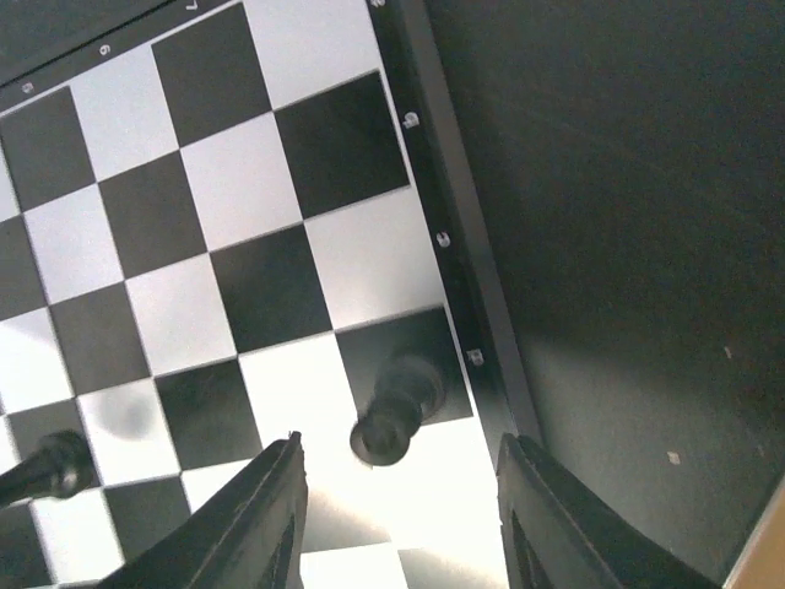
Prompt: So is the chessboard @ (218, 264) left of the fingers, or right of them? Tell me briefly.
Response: Pretty sure it's left.

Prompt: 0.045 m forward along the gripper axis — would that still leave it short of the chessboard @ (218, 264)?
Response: Yes

